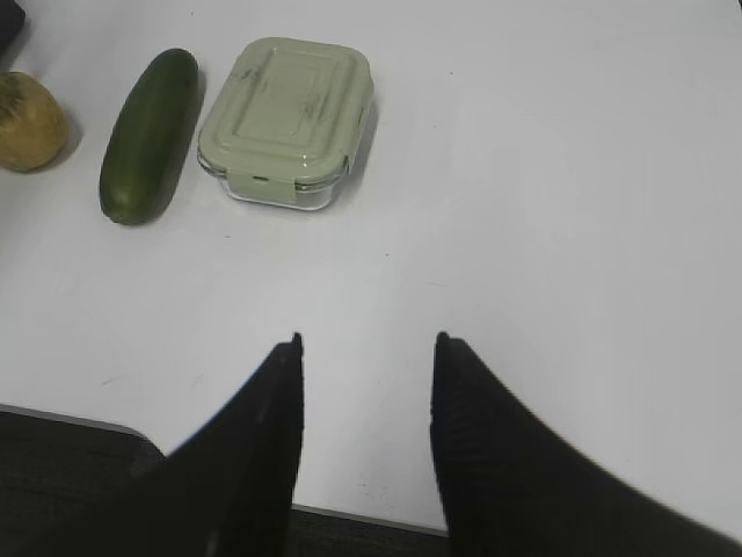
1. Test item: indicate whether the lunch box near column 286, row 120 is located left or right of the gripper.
left
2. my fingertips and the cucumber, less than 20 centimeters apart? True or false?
false
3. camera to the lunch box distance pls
39.6 centimeters
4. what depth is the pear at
40.3 centimeters
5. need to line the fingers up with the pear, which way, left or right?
left
